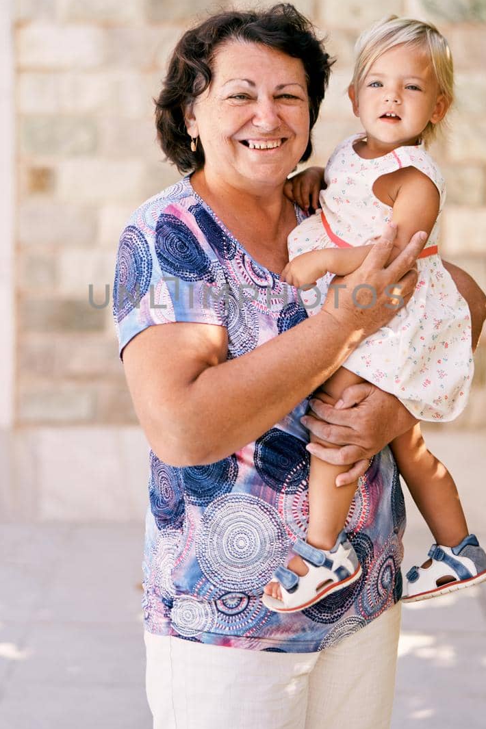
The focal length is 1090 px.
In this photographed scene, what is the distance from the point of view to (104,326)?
5.11m

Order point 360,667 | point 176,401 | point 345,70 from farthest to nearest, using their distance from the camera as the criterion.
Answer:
point 345,70 > point 360,667 > point 176,401

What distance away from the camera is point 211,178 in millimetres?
1887

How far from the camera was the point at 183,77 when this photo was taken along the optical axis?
76.2 inches

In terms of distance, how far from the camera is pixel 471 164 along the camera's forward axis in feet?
16.4

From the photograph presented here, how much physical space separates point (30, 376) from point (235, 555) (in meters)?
3.54

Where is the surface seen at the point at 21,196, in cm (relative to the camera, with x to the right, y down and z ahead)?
(-103, -79, 507)

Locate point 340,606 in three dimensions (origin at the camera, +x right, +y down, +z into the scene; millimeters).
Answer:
(165, 409, 1885)

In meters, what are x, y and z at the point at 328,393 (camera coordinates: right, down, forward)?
(0.15, 0.05, 1.91)

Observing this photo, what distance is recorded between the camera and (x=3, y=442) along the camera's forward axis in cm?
520

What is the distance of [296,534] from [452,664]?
7.39 feet

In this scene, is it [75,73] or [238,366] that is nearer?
[238,366]

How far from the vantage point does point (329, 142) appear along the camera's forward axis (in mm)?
4975

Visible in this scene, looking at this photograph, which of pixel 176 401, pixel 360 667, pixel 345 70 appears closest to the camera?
pixel 176 401

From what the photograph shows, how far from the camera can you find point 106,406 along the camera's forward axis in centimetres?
517

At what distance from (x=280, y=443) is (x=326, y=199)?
50 cm

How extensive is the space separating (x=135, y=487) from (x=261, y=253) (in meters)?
3.48

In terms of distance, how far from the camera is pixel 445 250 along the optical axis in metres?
5.04

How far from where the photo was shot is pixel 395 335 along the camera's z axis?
193 cm

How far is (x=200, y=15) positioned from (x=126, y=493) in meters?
3.41

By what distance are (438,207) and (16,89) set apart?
3.43 meters

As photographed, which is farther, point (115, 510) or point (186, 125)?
point (115, 510)

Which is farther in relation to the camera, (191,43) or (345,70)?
(345,70)
